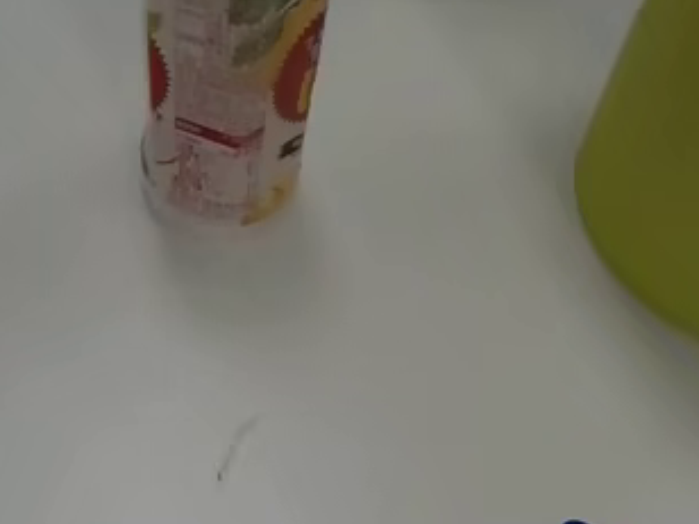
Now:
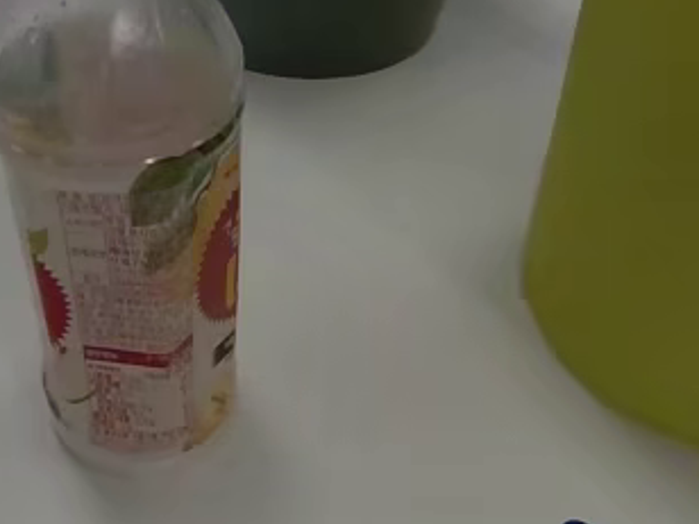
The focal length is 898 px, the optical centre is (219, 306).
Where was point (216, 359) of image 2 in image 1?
[282, 154]
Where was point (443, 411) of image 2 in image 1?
[468, 246]
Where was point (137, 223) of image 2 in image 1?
[232, 22]
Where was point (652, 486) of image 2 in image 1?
[625, 347]
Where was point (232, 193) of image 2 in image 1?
[318, 15]
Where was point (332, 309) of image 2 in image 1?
[400, 140]
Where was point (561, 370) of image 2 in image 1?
[583, 236]
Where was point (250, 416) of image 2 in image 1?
[304, 212]
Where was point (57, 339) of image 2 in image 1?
[156, 107]
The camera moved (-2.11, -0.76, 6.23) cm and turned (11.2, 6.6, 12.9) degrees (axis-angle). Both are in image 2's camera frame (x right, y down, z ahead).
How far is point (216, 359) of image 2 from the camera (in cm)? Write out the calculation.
Match in image 1: (282, 154)
Lens distortion: small
Without the rotation = (282, 154) rotated by (-11.2, -6.6, -12.9) degrees = (163, 331)
Parallax in x = 163 - 216 = -53 px
Pixels from centre = 163 - 219 = -56 px
Depth = (focal length · move right - pixels from centre · move ahead) / parallax = (898 · (-2.11) - (-56) · 6.23) / (-53) = (-1894.78 - (-348.88)) / (-53) = -1545.9 / (-53) = 29.2 cm
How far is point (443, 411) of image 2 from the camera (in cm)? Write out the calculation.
Match in image 1: (468, 246)
Lens distortion: small
Without the rotation = (468, 246) rotated by (-11.2, -6.6, -12.9) degrees = (361, 379)
Parallax in x = 361 - 443 = -82 px
Pixels from centre = 361 - 219 = 142 px
Depth = (focal length · move right - pixels from centre · move ahead) / parallax = (898 · (-2.11) - 142 · 6.23) / (-82) = (-1894.78 - 884.66) / (-82) = -2779.44 / (-82) = 33.9 cm
